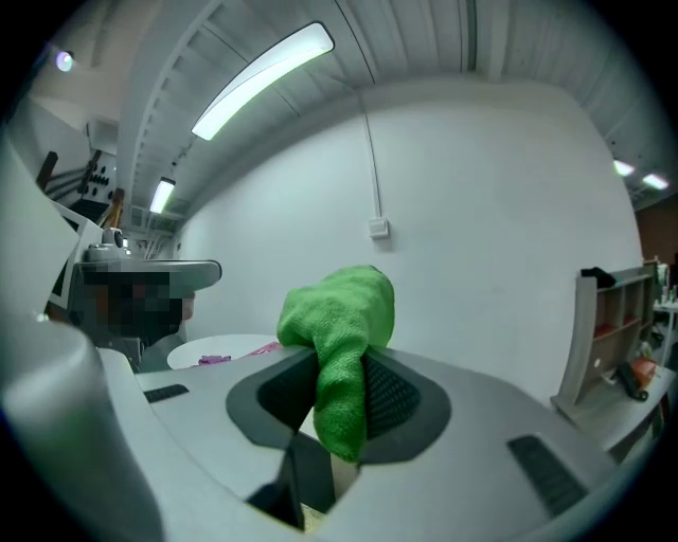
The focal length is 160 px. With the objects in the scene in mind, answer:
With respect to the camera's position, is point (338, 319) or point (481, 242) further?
point (481, 242)

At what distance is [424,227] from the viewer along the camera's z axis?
0.638 m

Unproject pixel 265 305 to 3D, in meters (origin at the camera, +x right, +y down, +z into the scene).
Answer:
(-0.509, 0.257, 1.027)

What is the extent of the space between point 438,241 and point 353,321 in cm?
67.0

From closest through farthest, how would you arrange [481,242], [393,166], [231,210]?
[481,242]
[393,166]
[231,210]

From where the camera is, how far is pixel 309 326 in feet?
0.321

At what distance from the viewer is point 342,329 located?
0.305ft

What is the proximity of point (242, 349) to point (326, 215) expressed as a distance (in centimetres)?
82.8

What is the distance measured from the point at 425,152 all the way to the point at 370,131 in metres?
0.371

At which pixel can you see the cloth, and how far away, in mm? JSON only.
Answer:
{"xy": [344, 340], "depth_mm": 90}

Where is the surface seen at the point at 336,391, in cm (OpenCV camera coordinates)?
(-0.2, 7.1, 7.9)

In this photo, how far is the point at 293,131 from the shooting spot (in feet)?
3.527

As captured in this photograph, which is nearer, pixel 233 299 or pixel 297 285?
pixel 297 285

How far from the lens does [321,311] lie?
10.0 cm

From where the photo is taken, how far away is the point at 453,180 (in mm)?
583

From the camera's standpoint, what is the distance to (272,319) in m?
0.988

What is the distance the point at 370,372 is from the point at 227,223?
178.4cm

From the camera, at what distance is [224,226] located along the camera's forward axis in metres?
1.395
